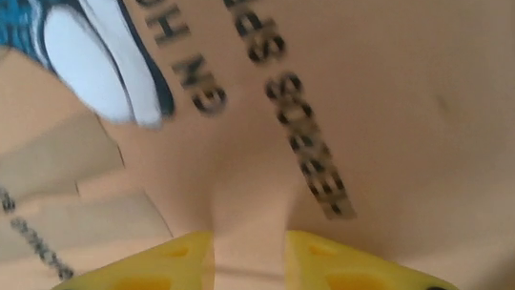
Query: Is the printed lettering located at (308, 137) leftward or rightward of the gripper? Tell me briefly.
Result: To reach the printed lettering located at (308, 137), the hand has to go right.
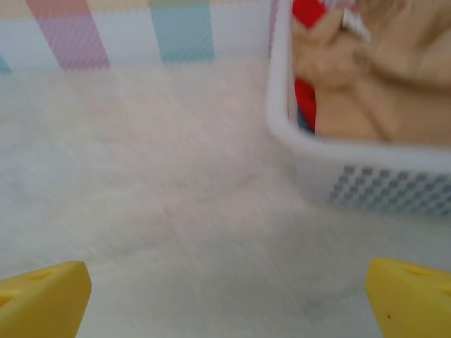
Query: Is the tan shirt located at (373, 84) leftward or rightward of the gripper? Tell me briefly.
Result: To reach the tan shirt located at (373, 84), the hand has to go right.
